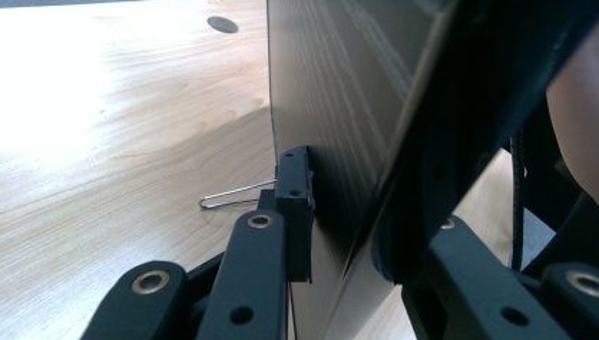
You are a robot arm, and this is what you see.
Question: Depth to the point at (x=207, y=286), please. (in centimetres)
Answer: 7.0 centimetres.

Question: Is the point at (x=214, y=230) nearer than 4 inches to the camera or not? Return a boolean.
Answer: False

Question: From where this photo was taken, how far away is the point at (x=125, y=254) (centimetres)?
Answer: 22.1 centimetres.

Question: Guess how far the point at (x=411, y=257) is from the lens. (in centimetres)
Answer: 6.7 centimetres.

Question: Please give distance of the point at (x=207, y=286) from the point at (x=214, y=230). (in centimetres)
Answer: 19.6 centimetres.

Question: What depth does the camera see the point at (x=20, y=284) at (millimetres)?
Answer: 190 millimetres.

